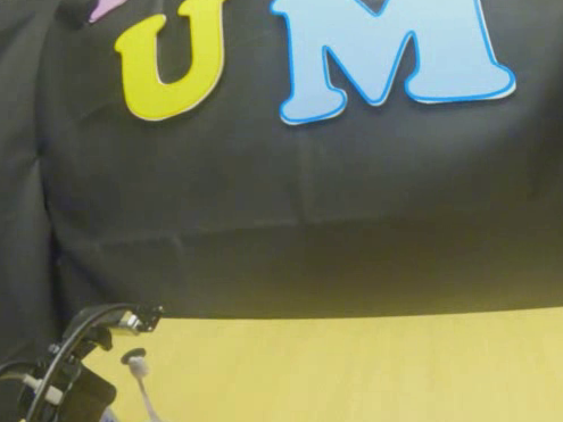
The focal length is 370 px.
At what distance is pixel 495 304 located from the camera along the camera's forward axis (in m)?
0.482

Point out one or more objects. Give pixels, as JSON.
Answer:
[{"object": "toothbrush", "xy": [147, 405]}]

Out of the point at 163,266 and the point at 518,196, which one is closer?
the point at 518,196

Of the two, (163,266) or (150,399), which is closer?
(150,399)

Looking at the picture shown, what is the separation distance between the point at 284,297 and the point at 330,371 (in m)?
0.233

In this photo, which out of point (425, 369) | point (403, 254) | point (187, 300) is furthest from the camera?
point (187, 300)

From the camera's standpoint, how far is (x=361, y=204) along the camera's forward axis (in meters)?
0.568

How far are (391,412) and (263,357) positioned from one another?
24.8 cm

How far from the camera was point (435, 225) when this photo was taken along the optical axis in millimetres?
510

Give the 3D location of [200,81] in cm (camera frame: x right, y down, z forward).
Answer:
(-18.1, -29.9, 69.4)

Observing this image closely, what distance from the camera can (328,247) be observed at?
611 mm

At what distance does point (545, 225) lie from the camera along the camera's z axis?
16.62 inches

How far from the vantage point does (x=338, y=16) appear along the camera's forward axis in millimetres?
534

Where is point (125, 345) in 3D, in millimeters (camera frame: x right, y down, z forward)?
(-356, 290, 690)

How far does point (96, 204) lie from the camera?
2.838 ft

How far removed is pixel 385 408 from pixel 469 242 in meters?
0.301

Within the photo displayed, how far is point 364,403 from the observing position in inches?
14.80

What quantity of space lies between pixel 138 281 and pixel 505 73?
2.910ft
